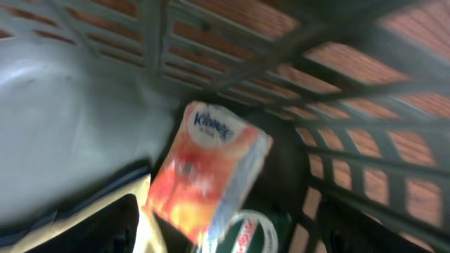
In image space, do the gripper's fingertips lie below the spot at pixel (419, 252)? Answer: No.
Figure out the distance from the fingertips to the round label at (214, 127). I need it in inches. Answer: Close to 2 in.
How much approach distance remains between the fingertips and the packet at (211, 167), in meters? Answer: The packet at (211, 167) is 0.04 m ahead.
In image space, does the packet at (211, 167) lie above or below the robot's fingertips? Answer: In the photo, the packet at (211, 167) is above the robot's fingertips.
